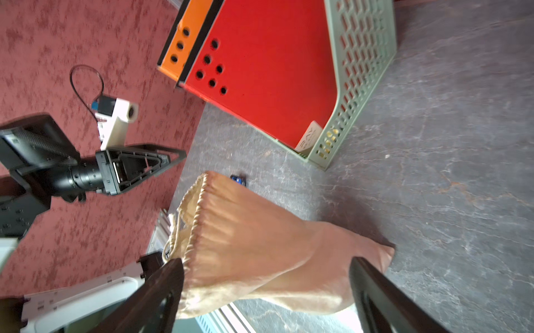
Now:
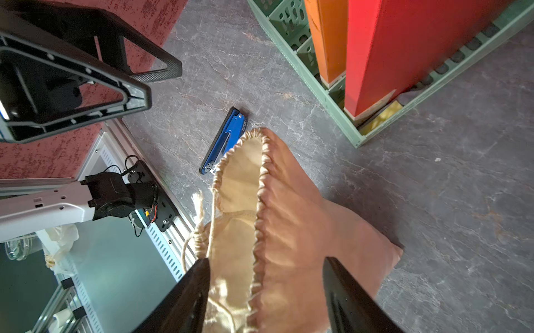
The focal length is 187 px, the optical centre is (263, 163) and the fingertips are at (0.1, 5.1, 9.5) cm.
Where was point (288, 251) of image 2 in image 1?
[224, 235]
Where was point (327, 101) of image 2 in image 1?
[282, 146]
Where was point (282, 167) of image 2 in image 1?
[221, 186]
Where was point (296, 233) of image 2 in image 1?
[235, 226]
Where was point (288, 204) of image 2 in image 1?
[228, 210]
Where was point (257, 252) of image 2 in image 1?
[194, 230]
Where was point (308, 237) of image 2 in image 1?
[249, 231]
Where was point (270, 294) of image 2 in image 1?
[207, 253]
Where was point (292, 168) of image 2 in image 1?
[237, 191]
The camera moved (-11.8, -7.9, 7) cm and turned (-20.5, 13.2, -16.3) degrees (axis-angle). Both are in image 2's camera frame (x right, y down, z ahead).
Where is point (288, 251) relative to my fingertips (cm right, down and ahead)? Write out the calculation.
Same point in image 1: (224, 235)
Lens distortion: small
With the camera's turn undone = (224, 235) rotated by (20.5, -13.2, 16.3) degrees = (170, 148)
Disparity in x = 170 − 288 = -118 px
Pixels from centre = 170 − 263 = -93 px
Depth = (focal length × move right − pixels from centre × move ahead) ÷ disparity = (187 × (-11.8) − (-93) × 7) ÷ (-118) = (-2206.6 − (-651)) ÷ (-118) = -1555.6 ÷ (-118) = 13.2 cm
Right of the camera ≈ 1.8 cm
Down from the camera ≈ 5.8 cm
From the fingertips = (right, down, depth) − fingertips = (1.8, 5.8, 13.2) − (0.1, 5.1, 9.5) = (1.7, 0.7, 3.7) cm
Between the fingers? no
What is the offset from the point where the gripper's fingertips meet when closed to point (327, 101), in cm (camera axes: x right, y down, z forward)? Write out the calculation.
Same point in image 1: (282, 146)
Lens distortion: small
With the camera's turn undone = (282, 146) rotated by (20.5, -13.2, 16.3) degrees = (253, 74)
Disparity in x = 253 − 327 = -74 px
Pixels from centre = 253 − 263 = -10 px
Depth = (focal length × move right − pixels from centre × move ahead) ÷ disparity = (187 × (-11.8) − (-10) × 7) ÷ (-74) = (-2206.6 − (-70)) ÷ (-74) = -2136.6 ÷ (-74) = 28.9 cm
Right of the camera ≈ 9.9 cm
Down from the camera ≈ -8.8 cm
From the fingertips = (right, down, depth) − fingertips = (9.9, -8.8, 28.9) − (0.1, 5.1, 9.5) = (9.8, -13.9, 19.4) cm
Between the fingers? no
